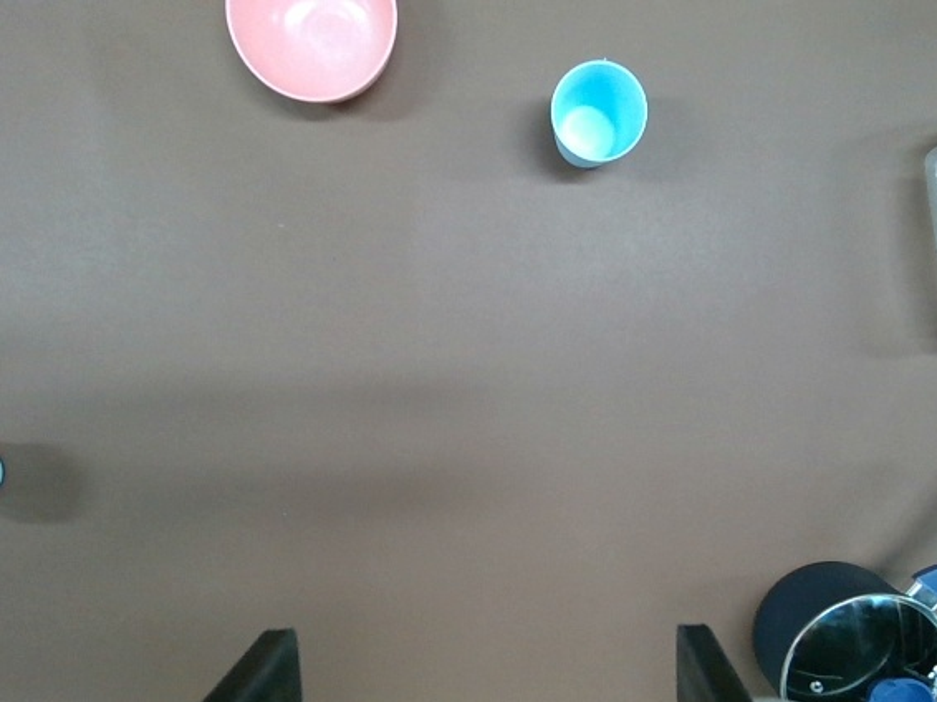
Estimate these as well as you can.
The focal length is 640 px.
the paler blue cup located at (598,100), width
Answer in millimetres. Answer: Approx. 85 millimetres
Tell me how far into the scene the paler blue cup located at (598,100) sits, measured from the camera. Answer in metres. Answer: Approx. 0.565 metres
